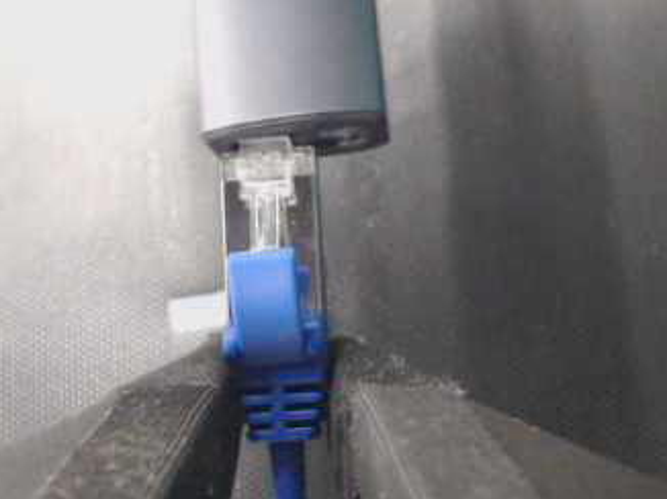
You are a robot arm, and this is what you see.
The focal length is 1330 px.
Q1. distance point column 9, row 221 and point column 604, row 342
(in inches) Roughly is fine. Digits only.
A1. 4

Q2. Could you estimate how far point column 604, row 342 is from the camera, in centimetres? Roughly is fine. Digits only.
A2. 22

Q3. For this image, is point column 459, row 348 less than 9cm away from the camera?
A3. Nope

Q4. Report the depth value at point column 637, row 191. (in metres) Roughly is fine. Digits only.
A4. 0.23

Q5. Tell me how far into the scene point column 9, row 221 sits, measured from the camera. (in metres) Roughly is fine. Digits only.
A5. 0.24

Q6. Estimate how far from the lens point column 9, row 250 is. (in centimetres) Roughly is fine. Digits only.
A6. 23

